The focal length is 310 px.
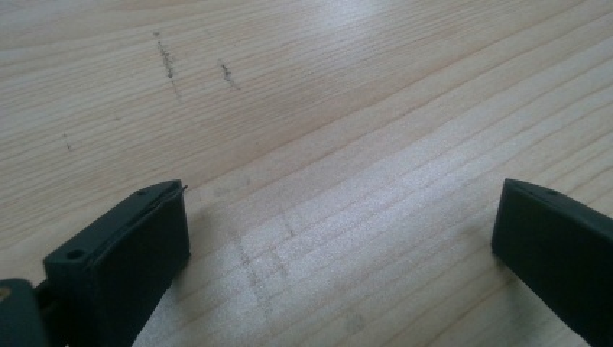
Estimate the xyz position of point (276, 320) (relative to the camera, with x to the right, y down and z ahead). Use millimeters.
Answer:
(-9, 42, 89)

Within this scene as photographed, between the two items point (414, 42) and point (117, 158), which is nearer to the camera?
point (117, 158)

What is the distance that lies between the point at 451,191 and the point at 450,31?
0.257ft

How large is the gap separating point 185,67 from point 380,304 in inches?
4.58

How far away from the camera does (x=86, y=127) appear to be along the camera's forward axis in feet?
0.385

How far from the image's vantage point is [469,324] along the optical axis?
88 mm

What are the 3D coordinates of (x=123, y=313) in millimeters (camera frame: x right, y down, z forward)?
(-36, 28, 62)

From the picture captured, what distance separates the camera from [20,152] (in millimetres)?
113

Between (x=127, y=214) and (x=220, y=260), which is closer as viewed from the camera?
(x=127, y=214)

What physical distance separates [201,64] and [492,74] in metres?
0.120

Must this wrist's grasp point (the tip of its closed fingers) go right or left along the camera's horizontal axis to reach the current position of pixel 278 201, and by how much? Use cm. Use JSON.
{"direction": "left", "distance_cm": 1.9}

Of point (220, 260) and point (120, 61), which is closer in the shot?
point (220, 260)

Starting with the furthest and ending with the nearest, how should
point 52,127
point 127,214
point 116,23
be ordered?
point 116,23 → point 52,127 → point 127,214

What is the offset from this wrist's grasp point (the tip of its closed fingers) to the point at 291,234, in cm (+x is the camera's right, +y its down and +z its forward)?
(-1.5, 1.2, -1.4)

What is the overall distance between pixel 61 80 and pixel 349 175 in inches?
4.86

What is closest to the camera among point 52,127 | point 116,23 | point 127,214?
point 127,214

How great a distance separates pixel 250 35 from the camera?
13.8cm

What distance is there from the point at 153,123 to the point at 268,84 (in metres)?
0.046

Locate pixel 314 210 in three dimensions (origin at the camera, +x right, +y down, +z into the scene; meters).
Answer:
(0.002, 0.012, 0.103)

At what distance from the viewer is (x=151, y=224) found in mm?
69

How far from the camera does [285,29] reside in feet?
0.458

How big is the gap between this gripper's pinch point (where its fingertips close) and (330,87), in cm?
4.3

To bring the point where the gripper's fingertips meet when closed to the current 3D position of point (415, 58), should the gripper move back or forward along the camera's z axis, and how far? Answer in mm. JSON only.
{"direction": "forward", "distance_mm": 18}

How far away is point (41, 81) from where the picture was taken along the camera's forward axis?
0.128 m

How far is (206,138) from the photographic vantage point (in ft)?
0.378

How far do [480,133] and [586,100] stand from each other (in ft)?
0.156

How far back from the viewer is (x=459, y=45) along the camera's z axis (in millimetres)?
135
